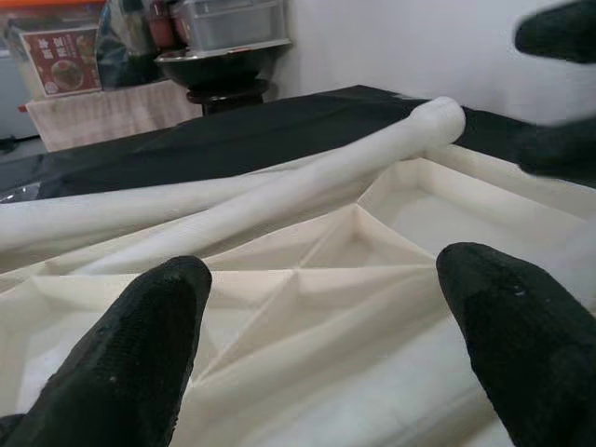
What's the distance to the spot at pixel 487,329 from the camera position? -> approx. 7.8 cm
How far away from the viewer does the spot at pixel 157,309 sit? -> approx. 7.5 cm
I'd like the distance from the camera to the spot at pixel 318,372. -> approx. 19.0 cm
